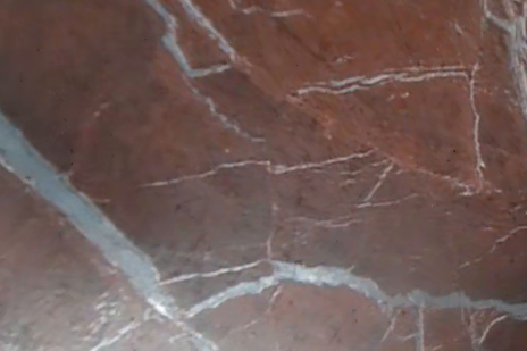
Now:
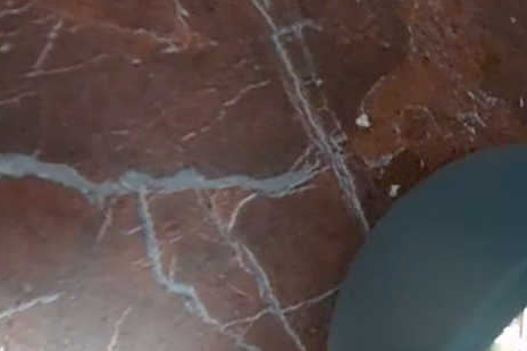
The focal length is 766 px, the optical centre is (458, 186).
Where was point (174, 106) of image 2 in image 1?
[459, 239]
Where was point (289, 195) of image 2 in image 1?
out of view
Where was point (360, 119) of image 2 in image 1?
out of view
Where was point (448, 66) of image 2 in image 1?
out of view
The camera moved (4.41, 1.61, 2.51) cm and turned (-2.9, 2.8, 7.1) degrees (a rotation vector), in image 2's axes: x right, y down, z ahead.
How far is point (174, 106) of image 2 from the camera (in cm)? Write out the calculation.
Match in image 1: (459, 239)
Lens distortion: small
With the camera's turn undone = (459, 239) rotated by (2.9, -2.8, -7.1) degrees = (426, 202)
Disparity in x = 426 - 174 = 252 px
Pixels from centre = 426 - 458 = -32 px
Depth = (focal length * move right - pixels from centre * move ahead) / disparity = (766 * 4.41 - (-32) * 2.51) / 252 = (3378.06 - (-80.32)) / 252 = 3458.38 / 252 = 13.7 cm
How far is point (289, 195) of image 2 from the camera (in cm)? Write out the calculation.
Match in image 1: out of view, so can't triangulate
Estimated depth ~ 15.1 cm
